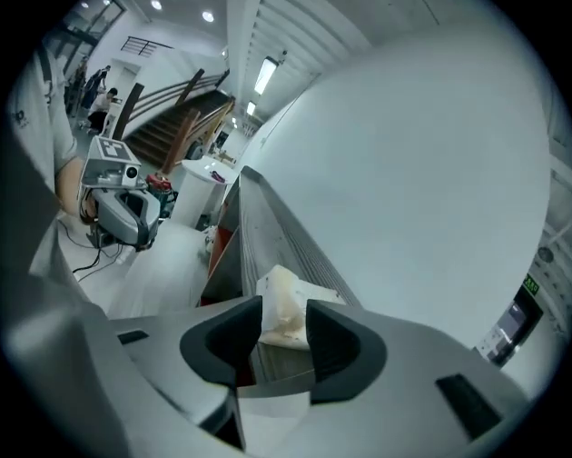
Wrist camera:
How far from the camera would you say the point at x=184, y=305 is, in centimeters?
Roughly 48.2 centimeters.
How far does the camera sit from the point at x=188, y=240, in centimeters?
Its depth is about 80.0 centimeters.
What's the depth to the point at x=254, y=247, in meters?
I'd estimate 0.218 meters.
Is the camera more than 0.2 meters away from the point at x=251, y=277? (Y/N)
N
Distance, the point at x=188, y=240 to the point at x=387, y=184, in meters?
Somewhere around 1.037 meters.
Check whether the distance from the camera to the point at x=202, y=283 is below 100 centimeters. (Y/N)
Y
